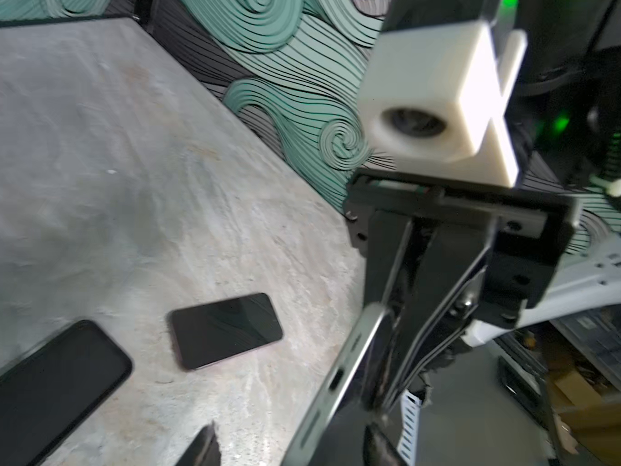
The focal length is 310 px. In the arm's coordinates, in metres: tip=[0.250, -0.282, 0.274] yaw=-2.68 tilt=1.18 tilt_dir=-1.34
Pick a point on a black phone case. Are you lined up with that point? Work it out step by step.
Black phone case: at (31, 406)
Spot straight below the gripper: (285, 439)
Offset right in the picture ≈ -0.103 m
Offset up in the picture ≈ 0.053 m
Picture right, in the arm's axes = (cos(yaw), sin(yaw)) = (cos(-2.68), sin(-2.68)) = (-0.895, -0.445)
Picture up, in the arm's axes = (-sin(yaw), cos(yaw)) = (0.445, -0.895)
Move = offset right × picture right + offset up × picture up = -0.103 × (-0.895, -0.445) + 0.053 × (0.445, -0.895) = (0.116, -0.002) m
New position = tip + move = (0.250, -0.282) + (0.116, -0.002) = (0.366, -0.284) m
Length of the move = √(0.116² + (-0.002)²) = 0.116 m
Lined up (within 0.02 m)? 0.116 ≥ 0.02, so no
